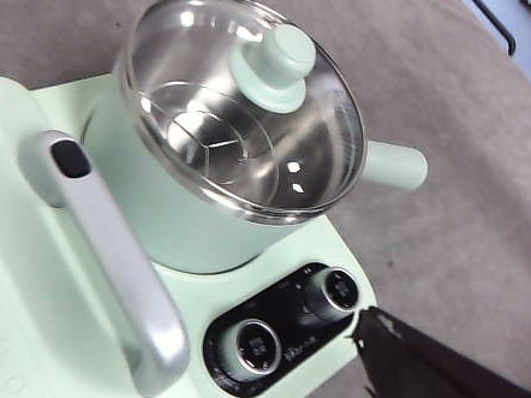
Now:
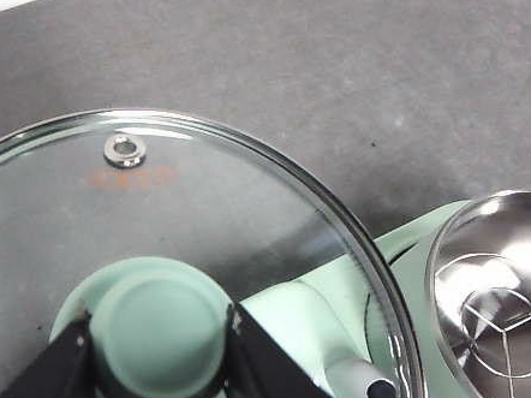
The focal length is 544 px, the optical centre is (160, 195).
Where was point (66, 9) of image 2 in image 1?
out of view
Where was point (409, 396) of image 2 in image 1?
moved
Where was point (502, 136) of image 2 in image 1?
hidden
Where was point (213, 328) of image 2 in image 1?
moved
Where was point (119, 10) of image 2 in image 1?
out of view
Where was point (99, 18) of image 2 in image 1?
out of view
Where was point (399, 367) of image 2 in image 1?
moved
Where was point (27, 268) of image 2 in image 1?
out of view
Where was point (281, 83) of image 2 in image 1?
out of view
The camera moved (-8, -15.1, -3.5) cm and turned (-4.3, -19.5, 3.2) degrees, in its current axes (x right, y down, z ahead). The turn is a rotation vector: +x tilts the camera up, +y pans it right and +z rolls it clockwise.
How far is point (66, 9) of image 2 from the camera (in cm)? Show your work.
Match in image 1: out of view, so can't triangulate
Depth by eye: about 56.1 cm
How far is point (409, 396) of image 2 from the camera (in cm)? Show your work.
Match in image 1: it moved, so can't triangulate
Depth by eye: about 15.3 cm
